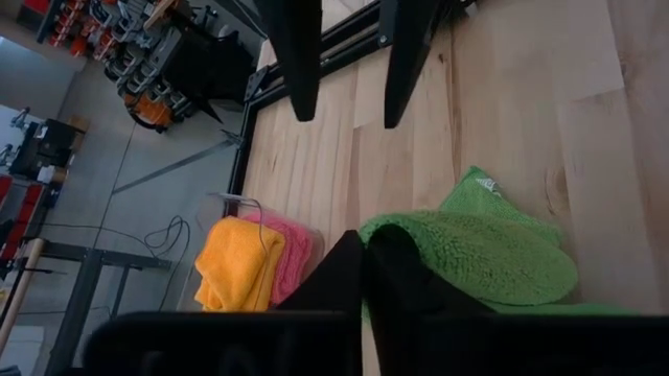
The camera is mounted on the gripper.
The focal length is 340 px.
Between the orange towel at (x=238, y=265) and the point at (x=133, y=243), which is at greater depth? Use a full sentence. Of the orange towel at (x=238, y=265) and the point at (x=133, y=243), the more remote from the camera is the point at (x=133, y=243).
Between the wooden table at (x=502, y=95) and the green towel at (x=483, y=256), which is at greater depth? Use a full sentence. Of the wooden table at (x=502, y=95) and the green towel at (x=483, y=256), the more remote from the camera is the wooden table.
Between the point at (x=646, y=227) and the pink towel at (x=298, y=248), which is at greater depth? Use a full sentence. Of the point at (x=646, y=227) and the pink towel at (x=298, y=248), the more remote from the camera is the pink towel at (x=298, y=248).
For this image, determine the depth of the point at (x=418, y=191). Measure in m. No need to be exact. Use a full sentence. The camera is separated from the point at (x=418, y=191) by 0.36 m.
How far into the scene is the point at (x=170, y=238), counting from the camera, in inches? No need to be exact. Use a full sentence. Seen from the camera, the point at (x=170, y=238) lies at a depth of 102 in.
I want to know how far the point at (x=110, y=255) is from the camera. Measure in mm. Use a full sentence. In camera coordinates, the point at (x=110, y=255) has a depth of 2102 mm.
